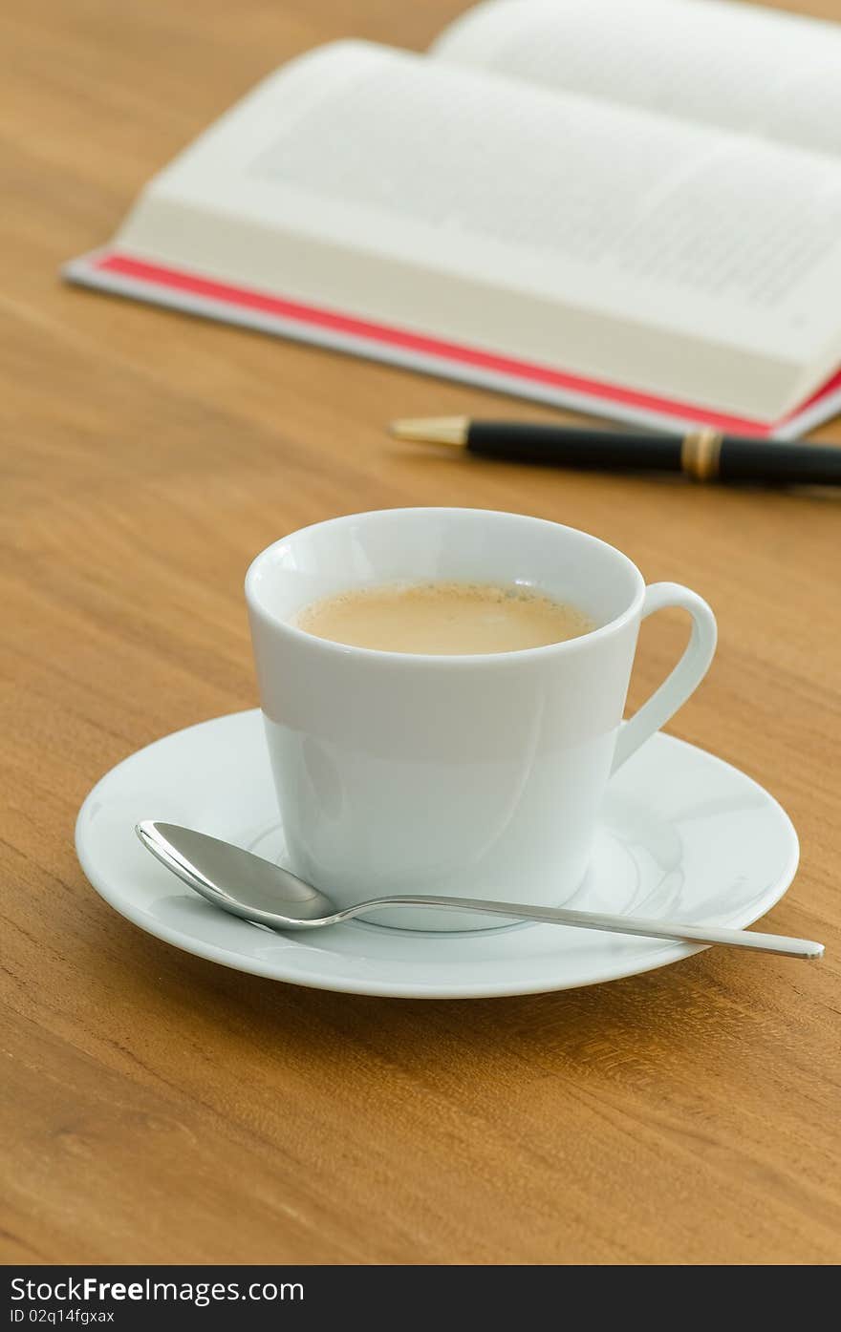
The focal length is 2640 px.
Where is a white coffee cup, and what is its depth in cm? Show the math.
Pixel: (453, 717)
Endpoints: (281, 816), (678, 585)
Size in the image = √((678 − 281)² + (816 − 585)²) = 459 px
Physical size ≈ 9.1 cm
Depth = focal length × physical size ÷ size in the image = 2640 × 9.1 ÷ 459 = 52.3 cm
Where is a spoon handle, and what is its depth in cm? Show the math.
Pixel: (608, 924)
Endpoints: (340, 913), (820, 948)
Size in the image = √((820 − 340)² + (948 − 913)²) = 481 px
Physical size ≈ 9.2 cm
Depth = focal length × physical size ÷ size in the image = 2640 × 9.2 ÷ 481 = 50.5 cm
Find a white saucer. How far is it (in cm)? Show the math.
Pixel: (636, 870)
Endpoints: (81, 859), (790, 880)
Size in the image = √((790 − 81)² + (880 − 859)²) = 709 px
Physical size ≈ 14.6 cm
Depth = focal length × physical size ÷ size in the image = 2640 × 14.6 ÷ 709 = 54.4 cm
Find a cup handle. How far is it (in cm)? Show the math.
Pixel: (679, 673)
Endpoints: (612, 772), (696, 593)
Size in the image = √((696 − 612)² + (772 − 593)²) = 198 px
Physical size ≈ 4.2 cm
Depth = focal length × physical size ÷ size in the image = 2640 × 4.2 ÷ 198 = 56.0 cm
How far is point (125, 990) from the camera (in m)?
0.523
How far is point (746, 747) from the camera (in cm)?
64.0
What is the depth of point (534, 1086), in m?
0.498
